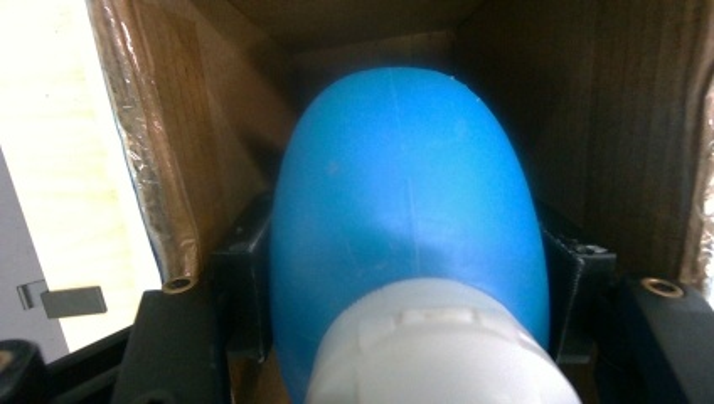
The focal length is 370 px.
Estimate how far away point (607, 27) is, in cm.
8.2
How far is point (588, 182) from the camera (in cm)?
9.1
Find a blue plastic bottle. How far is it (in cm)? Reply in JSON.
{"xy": [404, 206], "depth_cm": 6.8}
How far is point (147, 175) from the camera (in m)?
0.068
